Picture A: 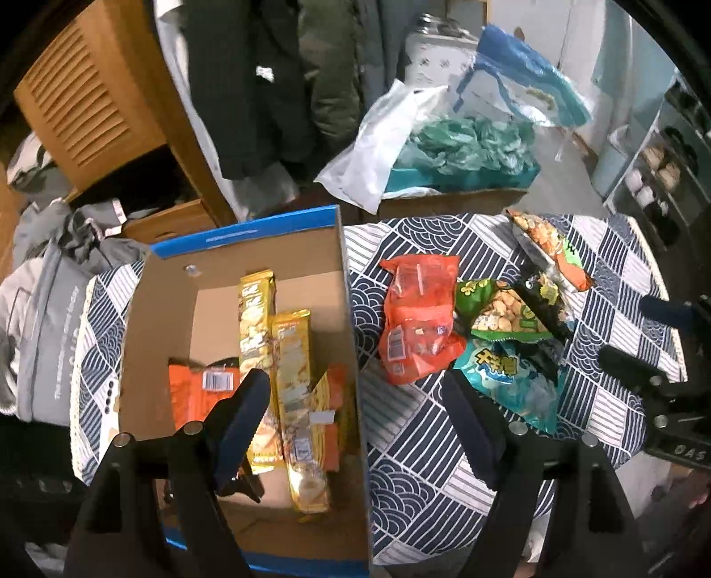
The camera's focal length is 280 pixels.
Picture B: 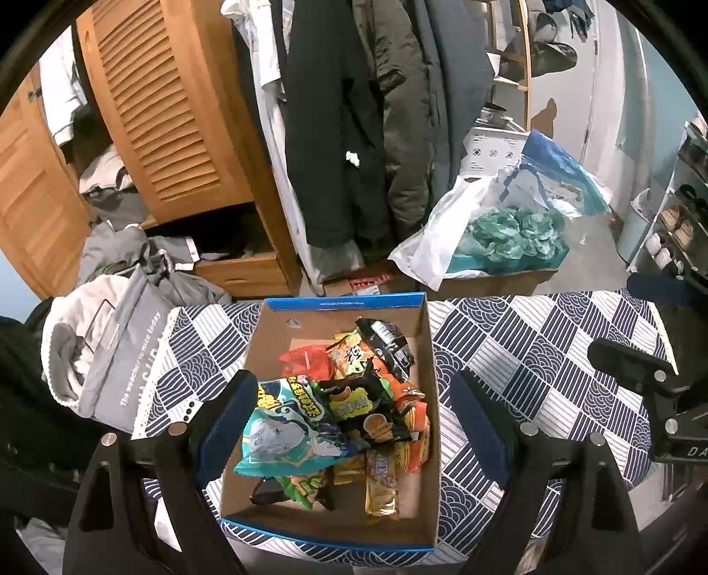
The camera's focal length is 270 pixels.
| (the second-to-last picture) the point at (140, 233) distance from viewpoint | 68 centimeters |
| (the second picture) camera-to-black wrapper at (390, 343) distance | 32 centimeters |
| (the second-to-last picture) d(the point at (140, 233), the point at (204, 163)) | 34 centimeters |
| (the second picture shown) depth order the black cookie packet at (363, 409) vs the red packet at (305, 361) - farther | The red packet |
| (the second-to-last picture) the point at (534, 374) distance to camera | 25 centimeters |
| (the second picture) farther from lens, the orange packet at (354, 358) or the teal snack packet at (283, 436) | The orange packet |
